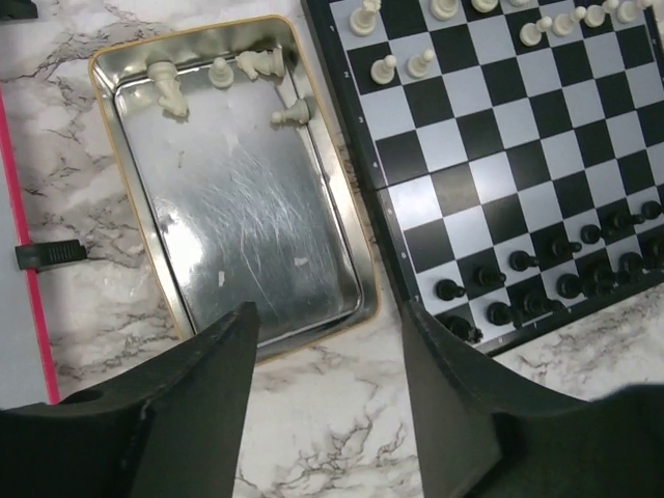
Teleop here, how wide is the tan-rimmed metal tray at (241,197) so I can set the jaws (mm)? -> 136
For the log: distance between the chessboard at (519,149) and the white pawn at (418,62) (mm)? -> 100
How far from the camera would you say the white pawn at (418,62) is (mm)? -> 303
What would the tan-rimmed metal tray at (241,197) measure tip to tip (mm)? -> 209
